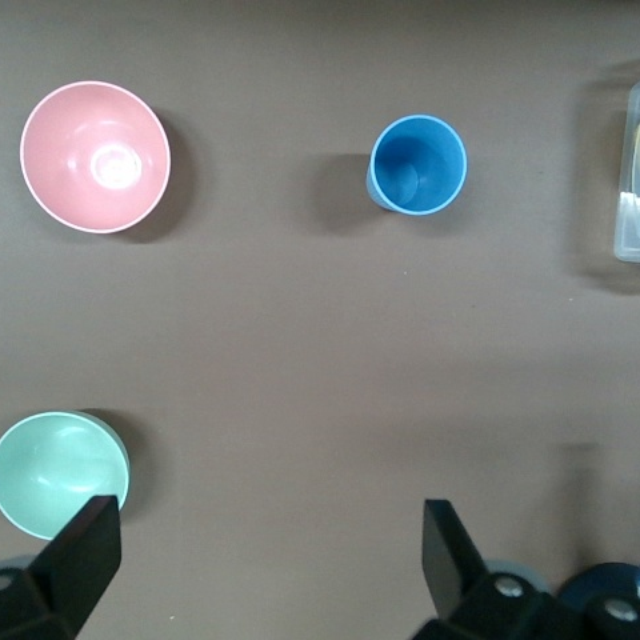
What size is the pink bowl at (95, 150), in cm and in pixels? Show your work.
True size ≈ 13.4 cm
Opposite edges: (44, 207), (145, 106)
Size in the image = √((145 - 44)² + (207 - 106)²) = 143 px
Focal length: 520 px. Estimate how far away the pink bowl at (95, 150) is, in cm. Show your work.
Distance = focal length × true size / size in the image = 520 × 13.4 / 143 = 48.7 cm
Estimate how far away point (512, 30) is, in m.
0.526
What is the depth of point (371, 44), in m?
0.520
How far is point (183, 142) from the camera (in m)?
0.522
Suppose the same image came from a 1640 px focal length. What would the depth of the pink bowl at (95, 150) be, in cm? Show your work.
Distance = focal length × true size / size in the image = 1640 × 13.4 / 143 = 153.7 cm
